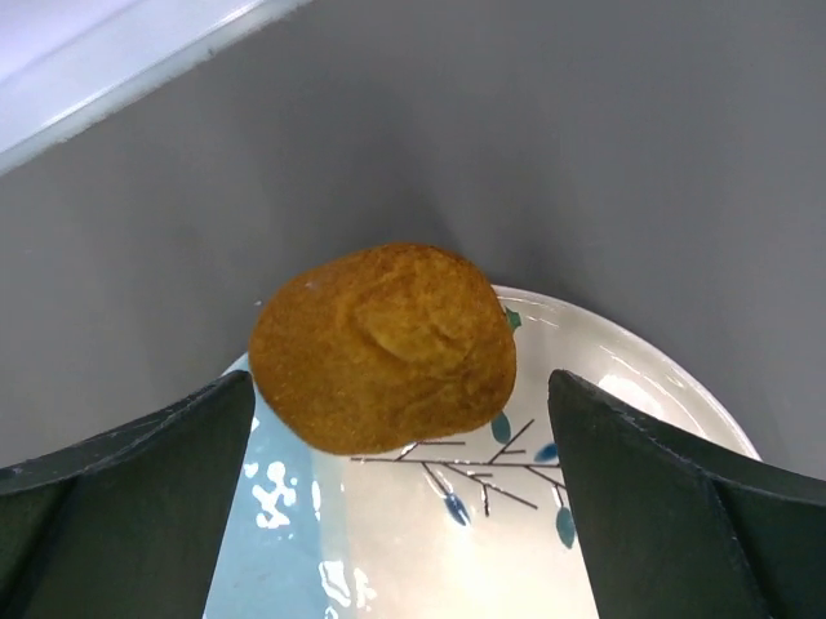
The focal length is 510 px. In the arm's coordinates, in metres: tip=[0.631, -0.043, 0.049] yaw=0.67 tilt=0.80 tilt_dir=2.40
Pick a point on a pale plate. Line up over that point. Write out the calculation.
Pale plate: pixel (516, 543)
Going straight down, the gripper lands at: (400, 382)
Gap right in the picture ≈ 0.036 m
Gap up in the picture ≈ -0.056 m
Picture right, in the arm's axes = (cos(yaw), sin(yaw)) = (cos(0.67), sin(0.67)) = (0.784, 0.621)
Picture up, in the arm's axes = (-sin(yaw), cos(yaw)) = (-0.621, 0.784)
Move = gap right × picture right + gap up × picture up = 0.036 × (0.784, 0.621) + (-0.056) × (-0.621, 0.784) = (0.063, -0.022) m
Goal = tip + move = (0.631, -0.043) + (0.063, -0.022) = (0.694, -0.065) m
Distance to move = √(0.063² + (-0.022)²) = 0.067 m
Already lined up (within 0.02 m)? 0.067 ≥ 0.02, so no
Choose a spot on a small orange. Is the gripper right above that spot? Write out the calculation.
Small orange: pixel (383, 346)
Going straight down, the gripper lands at: (400, 382)
Gap right in the picture ≈ 0.003 m
Gap up in the picture ≈ 0.017 m
Picture right, in the arm's axes = (cos(yaw), sin(yaw)) = (cos(0.67), sin(0.67)) = (0.784, 0.621)
Picture up, in the arm's axes = (-sin(yaw), cos(yaw)) = (-0.621, 0.784)
Move = gap right × picture right + gap up × picture up = 0.003 × (0.784, 0.621) + 0.017 × (-0.621, 0.784) = (-0.008, 0.015) m
Goal = tip + move = (0.631, -0.043) + (-0.008, 0.015) = (0.623, -0.028) m
Distance to move = √((-0.008)² + 0.015²) = 0.017 m
Lined up (within 0.02 m)? 0.017 < 0.02, so yes
